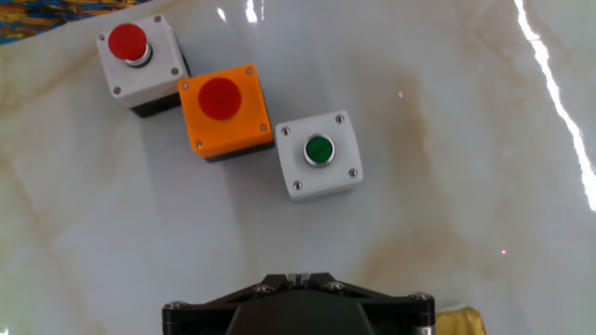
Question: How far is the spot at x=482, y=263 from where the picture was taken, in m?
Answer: 0.444 m

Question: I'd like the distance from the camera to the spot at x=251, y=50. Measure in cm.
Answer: 49.0 cm

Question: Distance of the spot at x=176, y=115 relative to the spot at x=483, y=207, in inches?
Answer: 13.9 in

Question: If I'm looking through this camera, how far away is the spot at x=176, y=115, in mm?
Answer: 478 mm

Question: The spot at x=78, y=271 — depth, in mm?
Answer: 452 mm

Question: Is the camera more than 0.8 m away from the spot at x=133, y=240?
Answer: No

